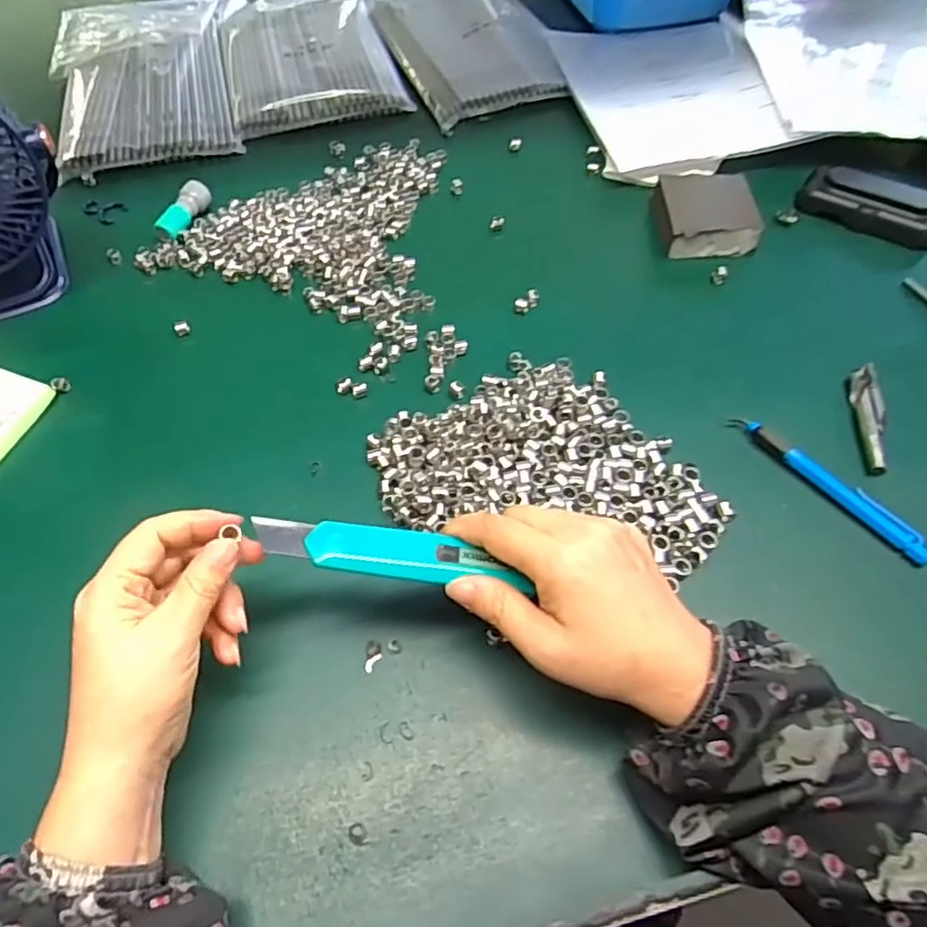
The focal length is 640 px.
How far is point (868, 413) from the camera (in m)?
0.400
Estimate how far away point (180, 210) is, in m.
0.552
